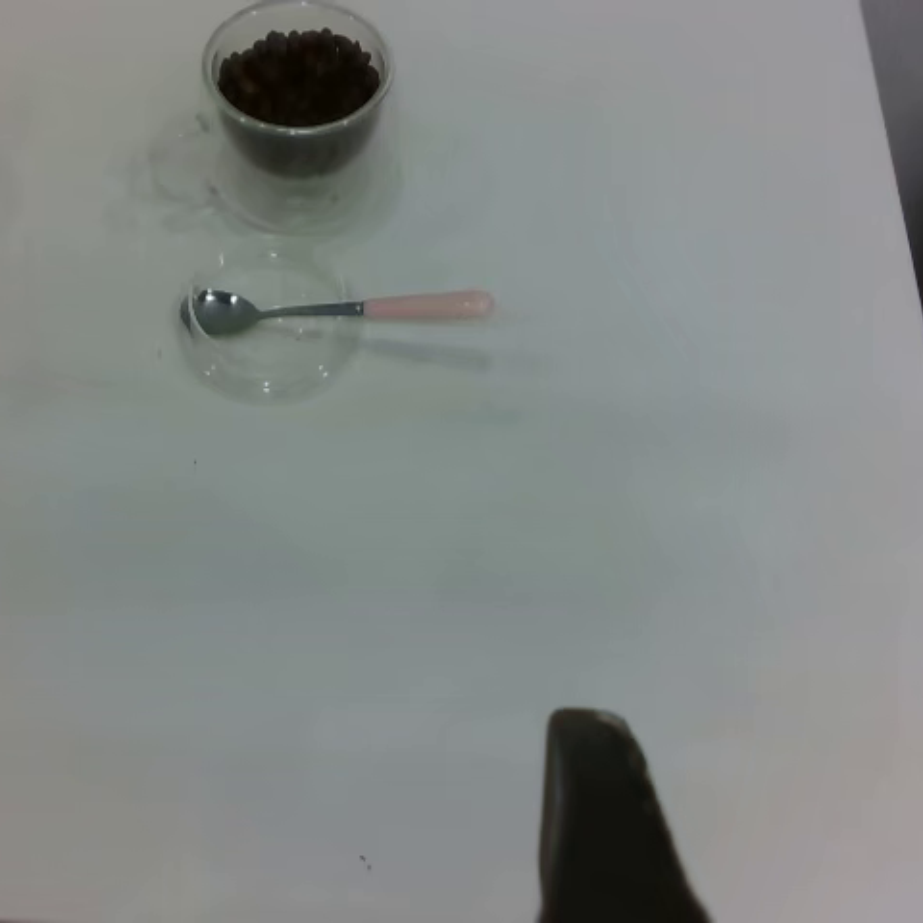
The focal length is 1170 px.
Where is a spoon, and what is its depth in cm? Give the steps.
Pixel: (222, 312)
Edges: (181, 312), (491, 312)
Apparent size = 491 − 181 = 310 px
True size ≈ 14.8 cm
Depth = focal length × true size / apparent size = 1170 × 14.8 / 310 = 55.9 cm
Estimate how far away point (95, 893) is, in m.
0.438
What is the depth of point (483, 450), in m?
0.530
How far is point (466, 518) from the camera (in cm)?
51.4
